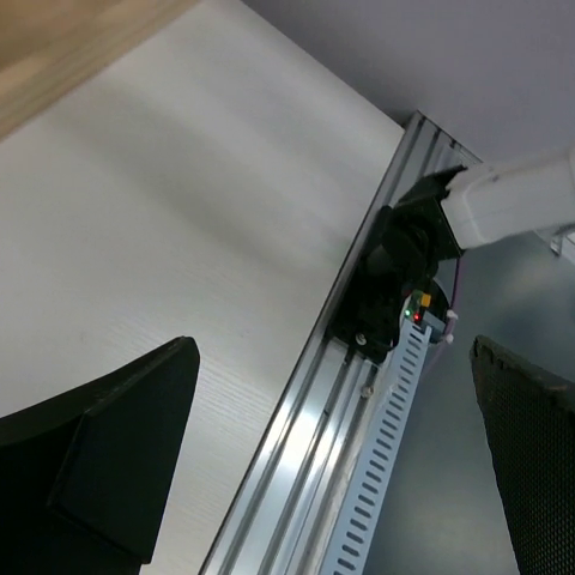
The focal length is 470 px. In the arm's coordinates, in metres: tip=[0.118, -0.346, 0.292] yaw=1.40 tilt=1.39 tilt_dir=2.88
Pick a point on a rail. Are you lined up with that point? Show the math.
Rail: at (332, 407)
Going straight down, the gripper lands at: (172, 461)
Error right in the image: about 0.140 m
Error up in the image: about 0.060 m
Image right, in the arm's axes = (cos(yaw), sin(yaw)) = (cos(1.40), sin(1.40)) = (0.170, 0.985)
Image up, in the arm's axes = (-sin(yaw), cos(yaw)) = (-0.985, 0.170)
Move = error right * image right + error up * image up = 0.140 * (0.170, 0.985) + 0.060 * (-0.985, 0.170) = (-0.035, 0.148) m
Goal = tip + move = (0.118, -0.346) + (-0.035, 0.148) = (0.083, -0.198) m
Length of the move = sqrt((-0.035)^2 + 0.148^2) = 0.152 m
Lined up (within 0.02 m)? 0.152 >= 0.02, so no
